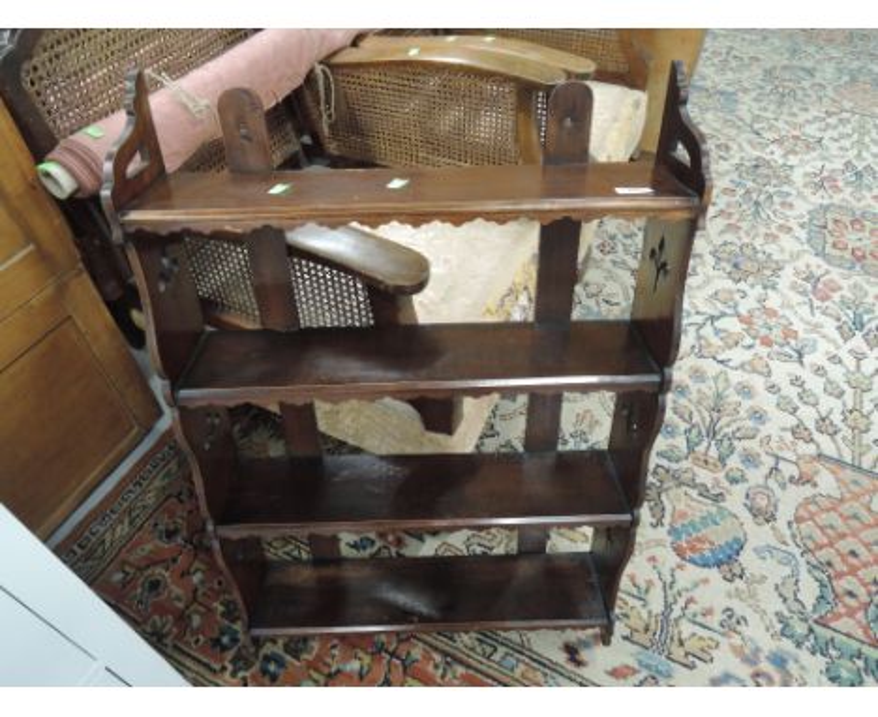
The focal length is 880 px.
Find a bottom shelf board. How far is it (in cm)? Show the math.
Pixel: (430, 595)
Opposite edges: (257, 603), (599, 588)
Apparent span = √((599 - 257)² + (603 - 588)²) = 342 px
Real span ≈ 52.4 cm
Distance = focal length · real span / apparent span = 880 · 52.4 / 342 = 134.8 cm
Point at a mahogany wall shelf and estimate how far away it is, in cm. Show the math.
Pixel: (413, 374)
Opposite edges: (149, 329), (661, 419)
Apparent span = √((661 - 149)² + (419 - 329)²) = 520 px
Real span ≈ 64.1 cm
Distance = focal length · real span / apparent span = 880 · 64.1 / 520 = 108.5 cm
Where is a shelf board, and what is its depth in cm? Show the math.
Pixel: (408, 196)
Opposite edges: (121, 213), (689, 190)
Apparent span = √((689 - 121)² + (213 - 190)²) = 568 px
Real span ≈ 60.1 cm
Distance = focal length · real span / apparent span = 880 · 60.1 / 568 = 93.1 cm
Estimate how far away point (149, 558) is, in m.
1.467
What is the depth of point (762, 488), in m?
1.553
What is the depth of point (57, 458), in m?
1.446
